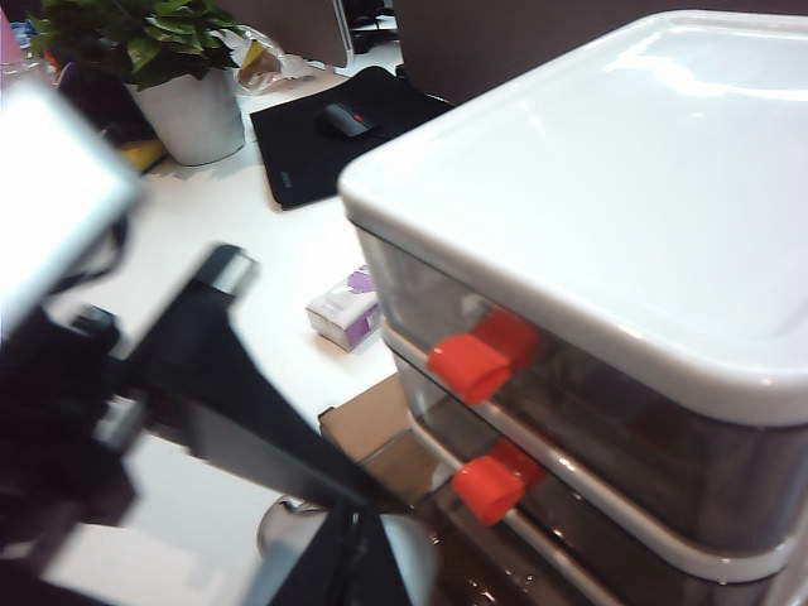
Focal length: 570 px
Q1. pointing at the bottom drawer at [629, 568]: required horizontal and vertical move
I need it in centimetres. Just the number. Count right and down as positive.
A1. +6.4, +5.3

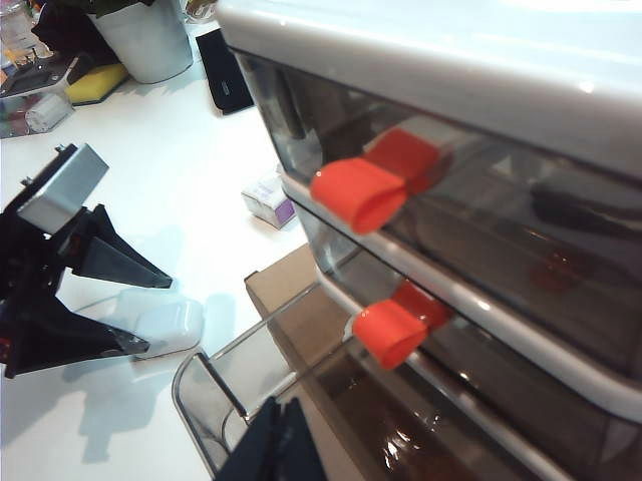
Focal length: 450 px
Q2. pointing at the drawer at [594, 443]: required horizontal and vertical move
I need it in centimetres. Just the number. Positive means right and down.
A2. +6.8, +0.9

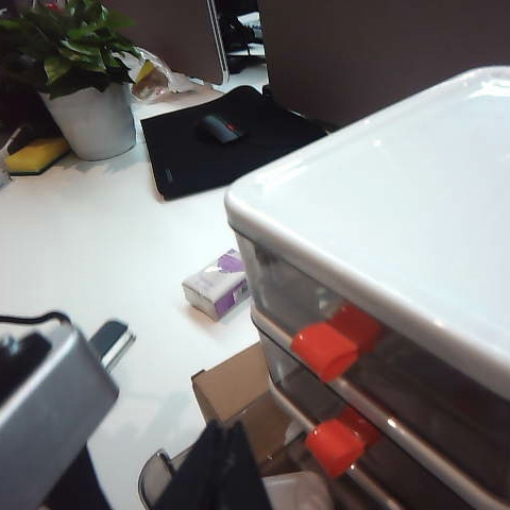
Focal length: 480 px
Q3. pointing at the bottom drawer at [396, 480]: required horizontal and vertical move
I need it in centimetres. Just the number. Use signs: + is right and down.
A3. +5.1, +7.3

